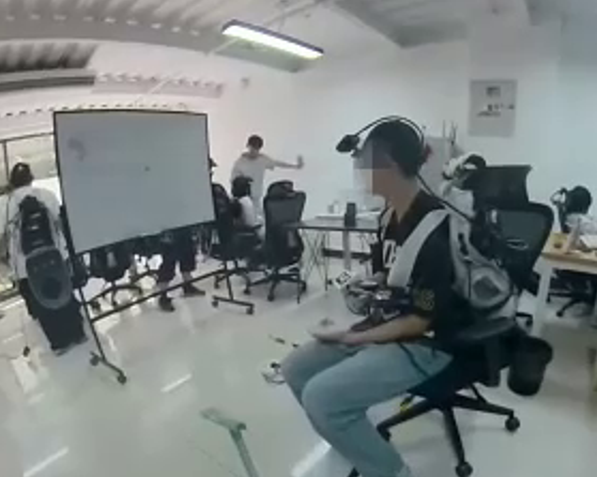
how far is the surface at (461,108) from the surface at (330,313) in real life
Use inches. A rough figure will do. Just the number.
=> 104
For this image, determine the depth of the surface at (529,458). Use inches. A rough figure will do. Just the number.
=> 34
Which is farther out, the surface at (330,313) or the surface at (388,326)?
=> surface at (330,313)
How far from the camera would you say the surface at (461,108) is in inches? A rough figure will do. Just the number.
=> 129
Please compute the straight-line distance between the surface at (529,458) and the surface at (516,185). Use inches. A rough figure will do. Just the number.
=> 45
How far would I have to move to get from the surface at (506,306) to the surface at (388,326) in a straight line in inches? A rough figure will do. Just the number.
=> 17
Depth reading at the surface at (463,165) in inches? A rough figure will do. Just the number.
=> 76
